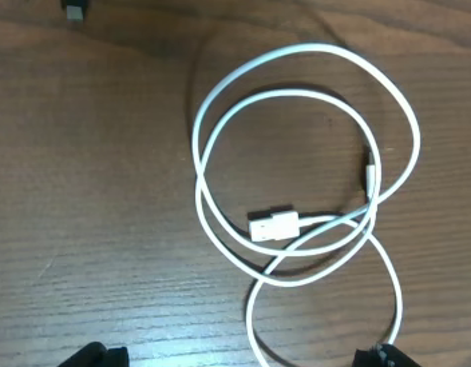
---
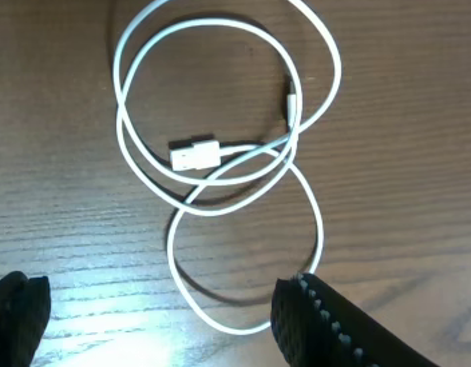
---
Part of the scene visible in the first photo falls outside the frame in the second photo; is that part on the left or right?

left

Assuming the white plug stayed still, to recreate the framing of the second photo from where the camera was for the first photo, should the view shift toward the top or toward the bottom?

toward the bottom

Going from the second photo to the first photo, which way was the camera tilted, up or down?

up

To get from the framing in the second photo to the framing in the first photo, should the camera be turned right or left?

left

